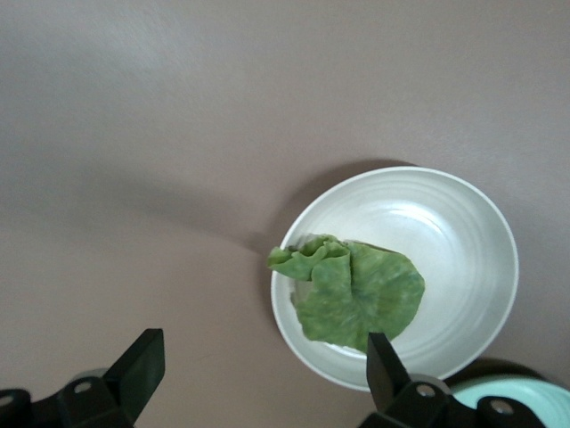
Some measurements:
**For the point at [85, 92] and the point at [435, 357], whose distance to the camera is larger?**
the point at [435, 357]

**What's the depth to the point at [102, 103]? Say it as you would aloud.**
twenty-six centimetres

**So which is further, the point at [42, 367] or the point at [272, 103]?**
the point at [42, 367]

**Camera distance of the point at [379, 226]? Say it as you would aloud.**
twenty-eight centimetres

